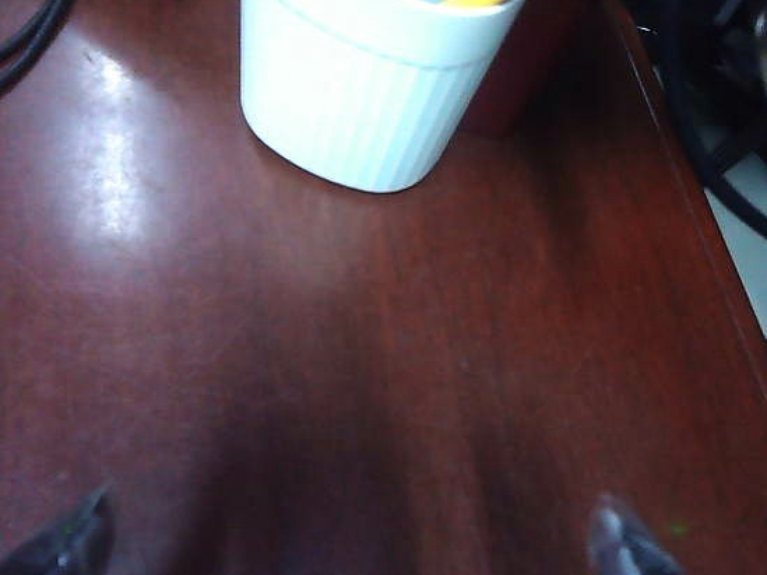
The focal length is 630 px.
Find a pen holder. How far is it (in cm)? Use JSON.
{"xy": [361, 72], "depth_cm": 19.6}
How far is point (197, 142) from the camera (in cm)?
24.7
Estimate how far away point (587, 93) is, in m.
0.308
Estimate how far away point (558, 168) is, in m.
0.286
